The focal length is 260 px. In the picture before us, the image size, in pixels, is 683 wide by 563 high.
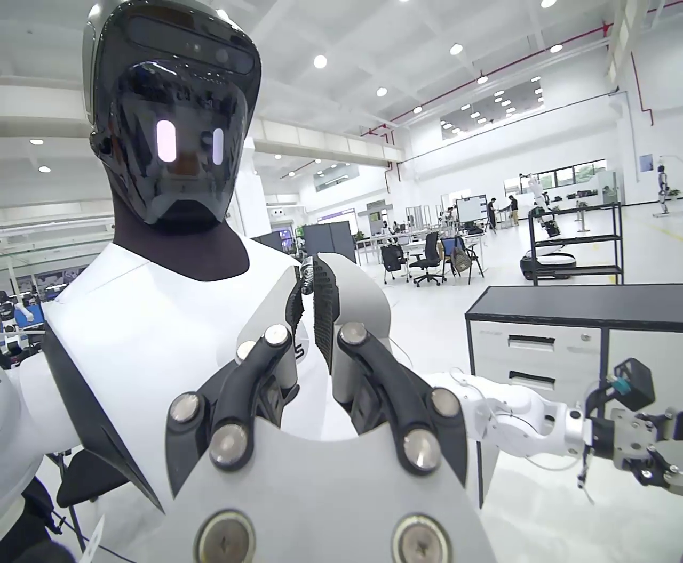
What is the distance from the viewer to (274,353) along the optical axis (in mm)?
83

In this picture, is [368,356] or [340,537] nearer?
[340,537]

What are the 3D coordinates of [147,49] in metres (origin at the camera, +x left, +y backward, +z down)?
(0.144, -0.194, -0.177)

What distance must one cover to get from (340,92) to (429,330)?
15.685ft

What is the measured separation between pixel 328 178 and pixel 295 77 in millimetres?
2541

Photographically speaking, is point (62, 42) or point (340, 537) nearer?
point (340, 537)

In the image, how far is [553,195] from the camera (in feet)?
17.825

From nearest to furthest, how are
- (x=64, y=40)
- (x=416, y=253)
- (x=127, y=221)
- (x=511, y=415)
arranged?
(x=127, y=221) → (x=511, y=415) → (x=64, y=40) → (x=416, y=253)

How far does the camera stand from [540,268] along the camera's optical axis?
3.210 m

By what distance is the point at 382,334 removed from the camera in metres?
0.097

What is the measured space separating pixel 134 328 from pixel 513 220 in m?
7.173

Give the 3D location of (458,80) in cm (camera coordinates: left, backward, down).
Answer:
(-280.6, -528.3, -408.7)

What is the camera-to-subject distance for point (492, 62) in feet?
15.738

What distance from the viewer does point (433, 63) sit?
14.934 feet

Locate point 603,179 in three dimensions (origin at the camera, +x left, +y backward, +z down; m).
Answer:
(-5.683, -4.782, -1.867)

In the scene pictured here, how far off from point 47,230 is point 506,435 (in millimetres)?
6609

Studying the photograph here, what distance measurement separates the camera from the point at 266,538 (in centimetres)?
4.4

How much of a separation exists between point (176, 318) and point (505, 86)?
781.4 cm

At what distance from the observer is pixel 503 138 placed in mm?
5845

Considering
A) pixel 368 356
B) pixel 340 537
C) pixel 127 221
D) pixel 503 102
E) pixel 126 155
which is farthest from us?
pixel 503 102

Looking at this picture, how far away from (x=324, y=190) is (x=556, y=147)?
5327 mm

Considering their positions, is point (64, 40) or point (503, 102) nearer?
point (64, 40)

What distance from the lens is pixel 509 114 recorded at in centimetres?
572.4
